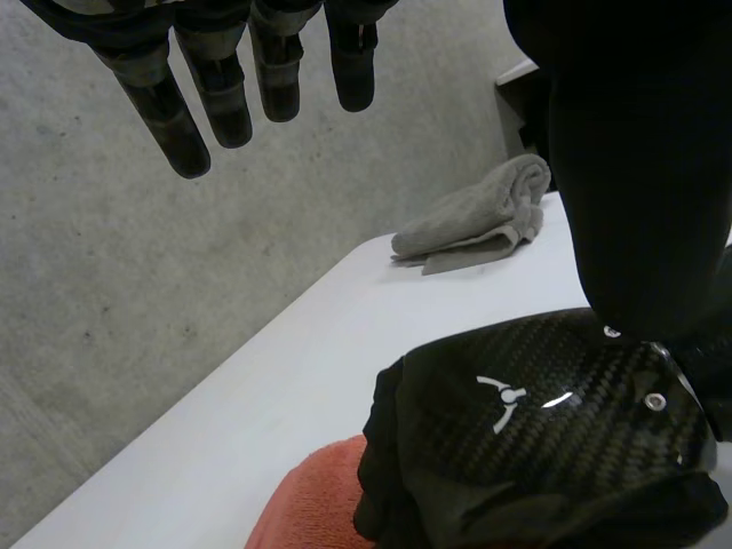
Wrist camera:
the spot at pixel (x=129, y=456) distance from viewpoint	56 centimetres
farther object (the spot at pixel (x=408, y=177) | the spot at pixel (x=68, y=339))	the spot at pixel (x=408, y=177)
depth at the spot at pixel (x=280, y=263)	83 centimetres
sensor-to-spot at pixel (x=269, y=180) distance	83 centimetres
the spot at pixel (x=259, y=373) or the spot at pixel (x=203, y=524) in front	the spot at pixel (x=203, y=524)
